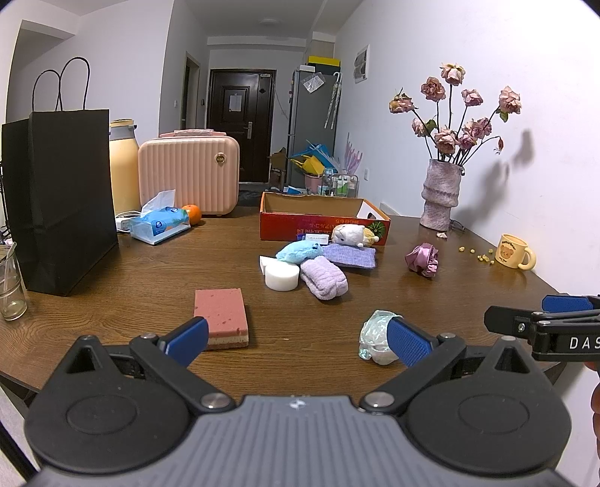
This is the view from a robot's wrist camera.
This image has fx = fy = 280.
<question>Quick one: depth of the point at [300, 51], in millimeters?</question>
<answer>4037 millimeters</answer>
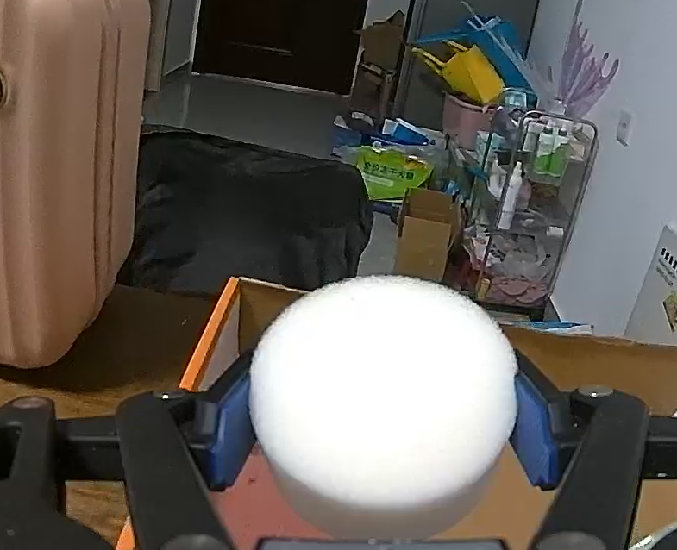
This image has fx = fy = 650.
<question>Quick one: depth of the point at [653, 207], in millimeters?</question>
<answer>1430 millimeters</answer>
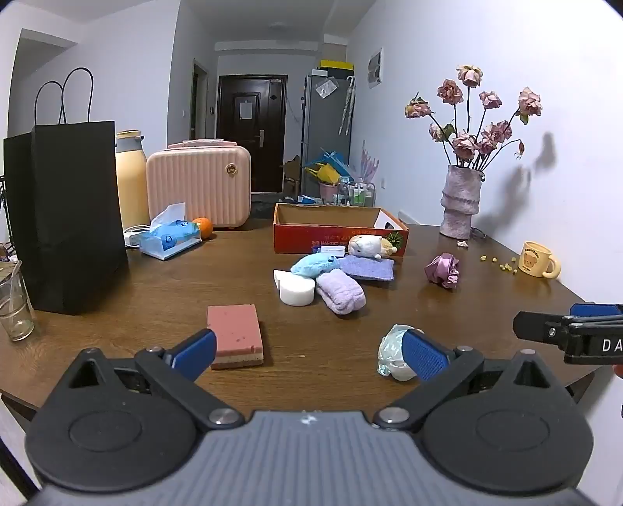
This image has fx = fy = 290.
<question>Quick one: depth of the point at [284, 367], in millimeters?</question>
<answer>348 millimeters</answer>
